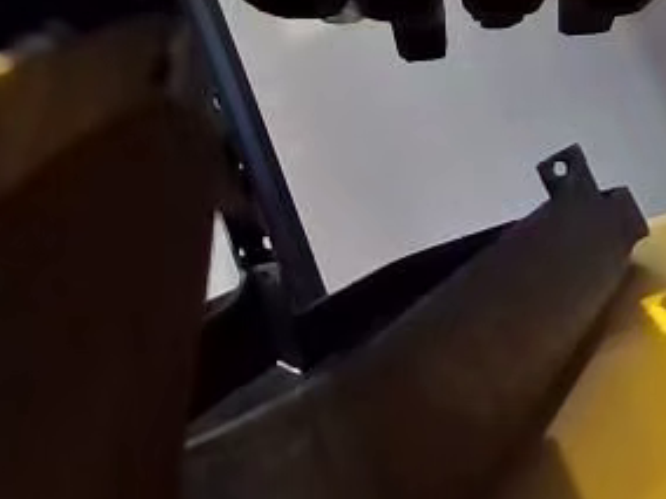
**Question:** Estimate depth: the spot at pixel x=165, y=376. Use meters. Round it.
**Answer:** 0.06 meters

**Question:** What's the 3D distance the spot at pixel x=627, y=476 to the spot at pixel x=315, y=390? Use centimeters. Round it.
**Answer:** 5 centimeters

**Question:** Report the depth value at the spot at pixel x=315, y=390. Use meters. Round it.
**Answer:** 0.10 meters

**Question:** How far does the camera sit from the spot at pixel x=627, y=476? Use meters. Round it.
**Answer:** 0.11 meters

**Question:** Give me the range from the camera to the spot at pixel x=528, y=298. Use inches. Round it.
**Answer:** 5 inches

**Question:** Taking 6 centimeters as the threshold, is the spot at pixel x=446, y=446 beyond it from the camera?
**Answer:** yes

